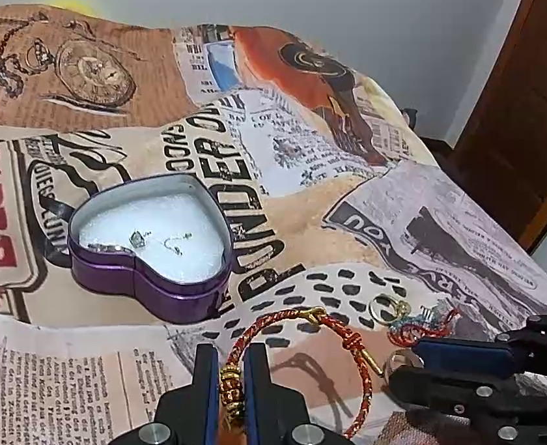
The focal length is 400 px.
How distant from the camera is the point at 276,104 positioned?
1.630 ft

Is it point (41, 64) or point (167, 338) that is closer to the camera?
point (167, 338)

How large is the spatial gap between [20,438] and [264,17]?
1.561 metres

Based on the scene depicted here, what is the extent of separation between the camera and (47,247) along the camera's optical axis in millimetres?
233

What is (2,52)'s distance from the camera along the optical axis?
0.409 metres

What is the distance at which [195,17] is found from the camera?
1.314m

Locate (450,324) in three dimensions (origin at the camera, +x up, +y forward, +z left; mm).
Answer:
(-61, 227, -112)

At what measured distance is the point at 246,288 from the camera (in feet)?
0.798

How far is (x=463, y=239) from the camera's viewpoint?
0.375 meters

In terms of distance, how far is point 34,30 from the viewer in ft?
1.474

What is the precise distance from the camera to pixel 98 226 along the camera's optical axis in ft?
0.751

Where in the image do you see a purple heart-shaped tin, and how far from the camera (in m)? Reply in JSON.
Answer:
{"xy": [146, 253], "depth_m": 0.223}

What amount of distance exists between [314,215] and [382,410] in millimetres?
159

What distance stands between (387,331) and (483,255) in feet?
0.717

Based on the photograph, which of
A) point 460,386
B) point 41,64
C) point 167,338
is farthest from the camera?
point 41,64

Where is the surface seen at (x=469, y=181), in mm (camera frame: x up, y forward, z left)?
(251, 2106, -1129)

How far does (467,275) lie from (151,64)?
57.9cm

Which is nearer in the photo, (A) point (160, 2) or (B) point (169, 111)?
(B) point (169, 111)
